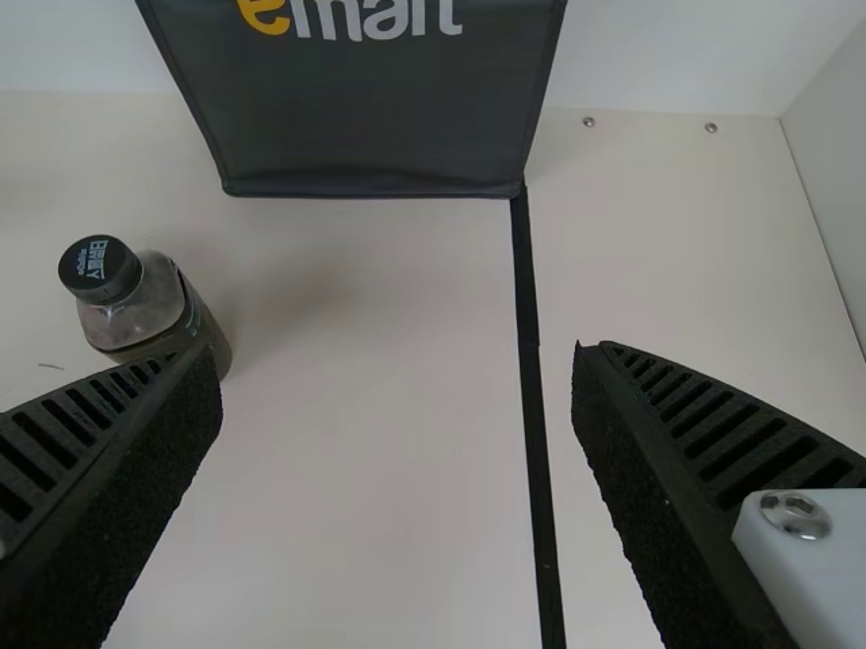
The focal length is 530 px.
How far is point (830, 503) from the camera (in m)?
0.062
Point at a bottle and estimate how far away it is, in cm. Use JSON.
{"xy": [142, 310], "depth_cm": 32.7}
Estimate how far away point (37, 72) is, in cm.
55.6
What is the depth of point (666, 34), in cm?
51.8
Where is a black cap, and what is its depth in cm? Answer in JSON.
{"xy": [100, 271], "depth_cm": 30.0}
